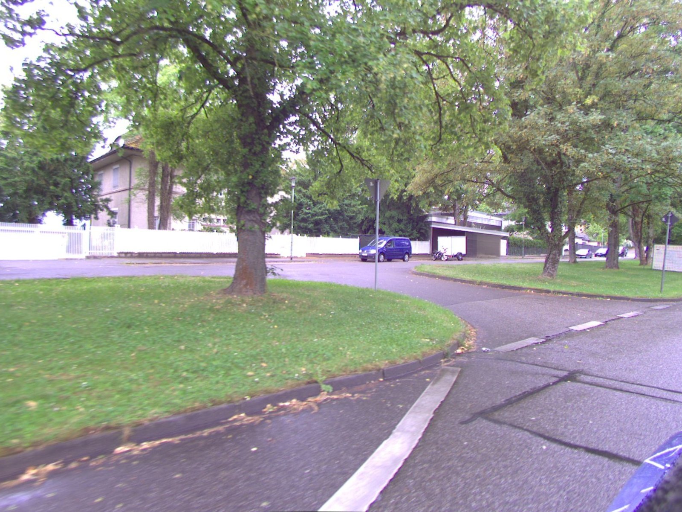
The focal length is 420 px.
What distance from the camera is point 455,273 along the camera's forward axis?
711 inches

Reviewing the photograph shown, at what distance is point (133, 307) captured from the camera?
6.96 m

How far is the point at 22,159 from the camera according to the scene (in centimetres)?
2397

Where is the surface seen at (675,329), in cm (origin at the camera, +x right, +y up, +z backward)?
(671, -142, -889)

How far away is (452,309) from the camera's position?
34.4 ft

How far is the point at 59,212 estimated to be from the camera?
2442cm

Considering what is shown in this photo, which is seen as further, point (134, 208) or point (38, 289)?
point (134, 208)

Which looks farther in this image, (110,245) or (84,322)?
(110,245)

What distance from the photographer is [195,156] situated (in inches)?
456

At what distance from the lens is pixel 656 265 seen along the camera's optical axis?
31.5 metres

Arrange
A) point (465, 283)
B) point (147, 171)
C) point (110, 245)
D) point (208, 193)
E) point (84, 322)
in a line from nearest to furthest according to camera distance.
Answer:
point (84, 322) < point (208, 193) < point (465, 283) < point (110, 245) < point (147, 171)

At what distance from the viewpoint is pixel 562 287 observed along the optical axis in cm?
1515

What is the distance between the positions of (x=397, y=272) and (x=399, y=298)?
9.24 m

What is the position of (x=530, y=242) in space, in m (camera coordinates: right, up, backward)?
(27.26, 1.83, -62.65)

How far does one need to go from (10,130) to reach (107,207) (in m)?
27.2

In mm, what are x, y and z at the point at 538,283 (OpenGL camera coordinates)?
(7187, -966, -15871)

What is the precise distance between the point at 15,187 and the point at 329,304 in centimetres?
2361

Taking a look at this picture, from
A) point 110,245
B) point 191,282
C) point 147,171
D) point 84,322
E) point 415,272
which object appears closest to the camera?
point 84,322

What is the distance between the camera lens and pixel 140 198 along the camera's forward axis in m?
29.3

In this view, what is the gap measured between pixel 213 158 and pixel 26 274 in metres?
7.42

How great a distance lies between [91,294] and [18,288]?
1909 millimetres

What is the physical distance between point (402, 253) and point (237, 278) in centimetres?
2407

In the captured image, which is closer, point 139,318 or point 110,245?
point 139,318
